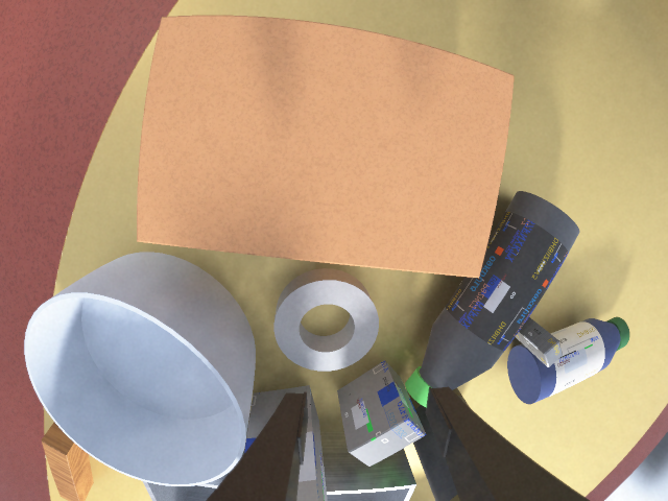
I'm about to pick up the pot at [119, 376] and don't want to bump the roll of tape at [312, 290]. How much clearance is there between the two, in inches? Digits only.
0.6
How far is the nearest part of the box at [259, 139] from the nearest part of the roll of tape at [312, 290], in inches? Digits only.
0.9
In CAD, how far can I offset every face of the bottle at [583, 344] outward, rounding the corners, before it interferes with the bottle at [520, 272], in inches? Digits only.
1.3
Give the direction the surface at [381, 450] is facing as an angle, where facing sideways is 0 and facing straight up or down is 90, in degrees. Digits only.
90
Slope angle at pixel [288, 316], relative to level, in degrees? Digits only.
0
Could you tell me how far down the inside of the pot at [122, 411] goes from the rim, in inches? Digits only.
2.4
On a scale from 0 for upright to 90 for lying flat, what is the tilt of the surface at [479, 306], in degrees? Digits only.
36
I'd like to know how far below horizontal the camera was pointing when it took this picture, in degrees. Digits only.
73
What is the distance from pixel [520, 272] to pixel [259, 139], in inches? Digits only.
5.7
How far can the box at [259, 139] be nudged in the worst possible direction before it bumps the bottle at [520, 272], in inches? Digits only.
1.0
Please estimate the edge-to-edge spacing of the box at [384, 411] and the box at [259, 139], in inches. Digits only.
3.3
